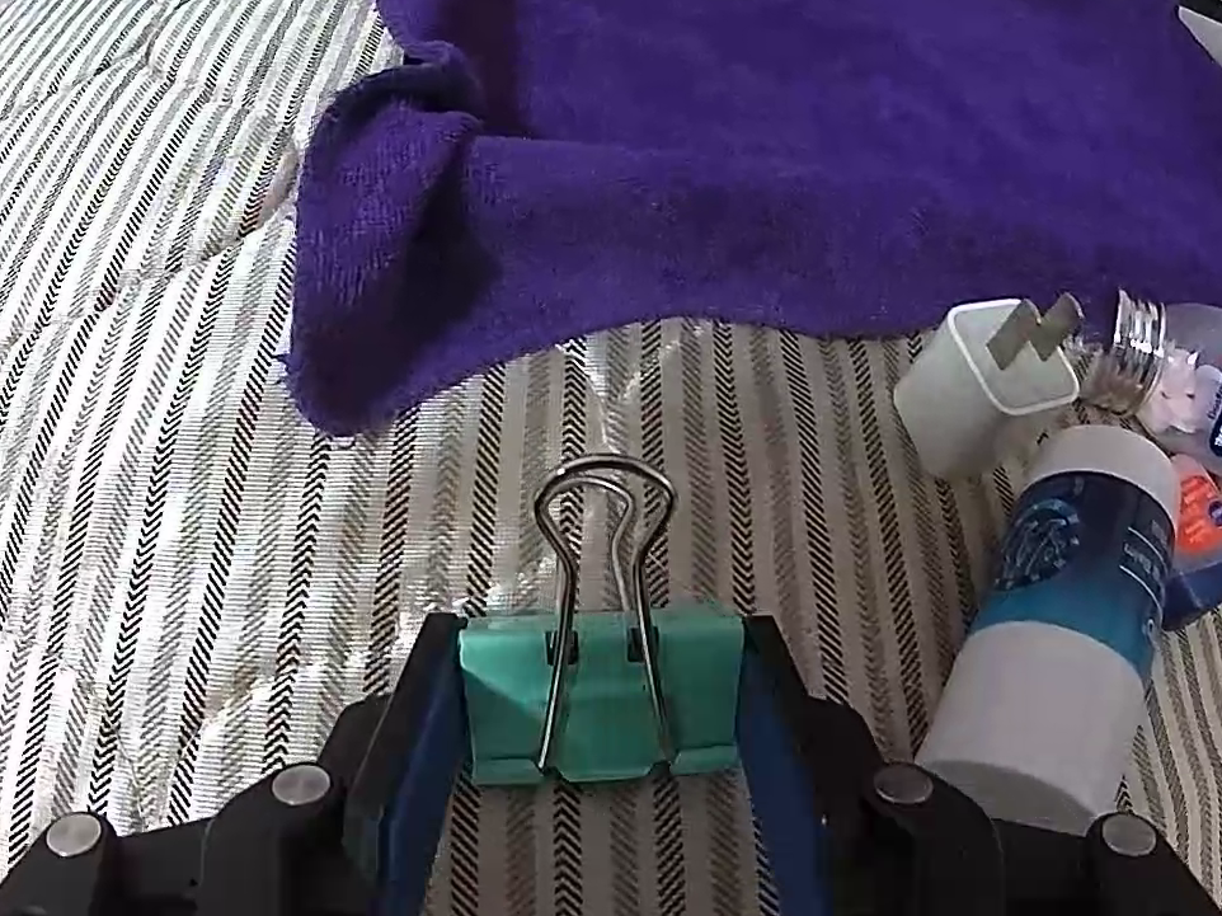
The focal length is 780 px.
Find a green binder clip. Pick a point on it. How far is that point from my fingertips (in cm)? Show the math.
Where the fingertips would meet: at (597, 641), depth ~ 13.1 cm
Green binder clip: at (642, 689), depth ~ 11.0 cm
Ahead = object depth - fingertip depth = 11.0 - 13.1 = -2.1 cm
Right of the fingertips ~ 0.7 cm
Down from the fingertips ~ 0.2 cm
Distance = sqrt(ahead**2 + right**2 + down**2) = sqrt((-2.1)**2 + 0.7**2 + 0.2**2) = 2.2 cm
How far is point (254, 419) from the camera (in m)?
0.142
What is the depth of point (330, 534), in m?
0.133
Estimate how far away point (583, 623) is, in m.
0.112
